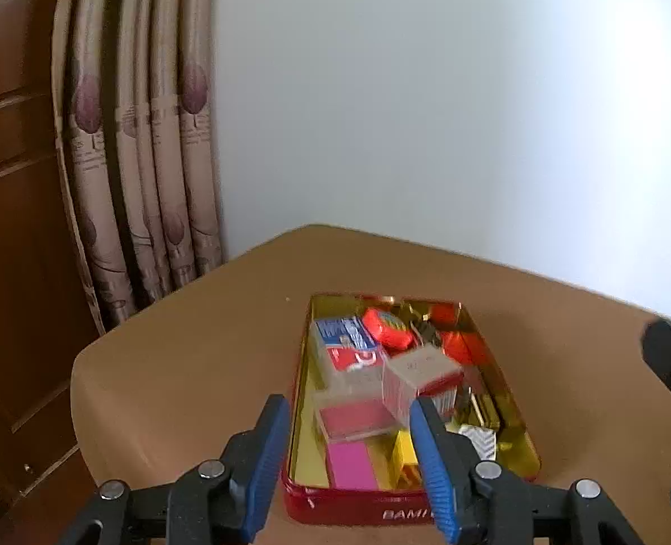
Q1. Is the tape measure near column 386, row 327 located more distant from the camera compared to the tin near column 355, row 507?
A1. Yes

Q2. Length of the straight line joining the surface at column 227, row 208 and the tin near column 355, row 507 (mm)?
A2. 864 mm

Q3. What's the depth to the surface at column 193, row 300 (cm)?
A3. 45.9 cm

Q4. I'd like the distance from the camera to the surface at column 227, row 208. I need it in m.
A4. 0.910 m

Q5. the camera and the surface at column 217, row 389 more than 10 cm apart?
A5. Yes

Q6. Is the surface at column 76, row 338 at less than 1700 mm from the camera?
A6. Yes

